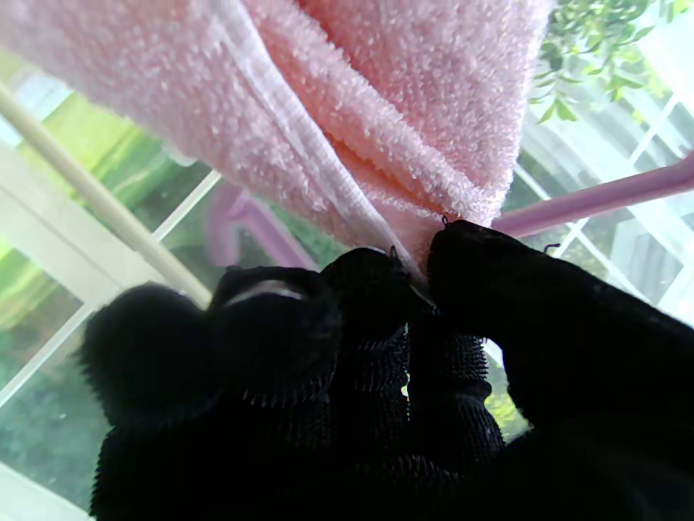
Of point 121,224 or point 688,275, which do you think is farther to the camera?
point 688,275

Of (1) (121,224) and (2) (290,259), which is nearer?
(1) (121,224)

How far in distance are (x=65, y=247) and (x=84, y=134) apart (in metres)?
0.140

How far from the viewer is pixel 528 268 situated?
75 millimetres

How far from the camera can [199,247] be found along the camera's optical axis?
52.8cm

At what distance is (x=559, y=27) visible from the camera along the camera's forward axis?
0.571m

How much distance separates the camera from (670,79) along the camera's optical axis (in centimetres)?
59.5

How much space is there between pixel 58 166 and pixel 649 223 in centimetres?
71.6

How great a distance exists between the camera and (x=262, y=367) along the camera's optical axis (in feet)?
0.206

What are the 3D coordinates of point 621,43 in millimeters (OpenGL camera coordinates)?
(428, 338, -584)

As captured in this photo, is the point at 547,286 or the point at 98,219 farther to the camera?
the point at 98,219

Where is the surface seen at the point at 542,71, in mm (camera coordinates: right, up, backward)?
(292, 281, -568)

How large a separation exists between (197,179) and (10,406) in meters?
0.372

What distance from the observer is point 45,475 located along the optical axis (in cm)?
53.7

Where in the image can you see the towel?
(374, 109)

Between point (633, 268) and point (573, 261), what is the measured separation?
104mm

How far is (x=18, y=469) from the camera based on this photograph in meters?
0.530

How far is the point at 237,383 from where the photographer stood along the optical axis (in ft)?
0.205

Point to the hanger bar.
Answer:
[656,178]
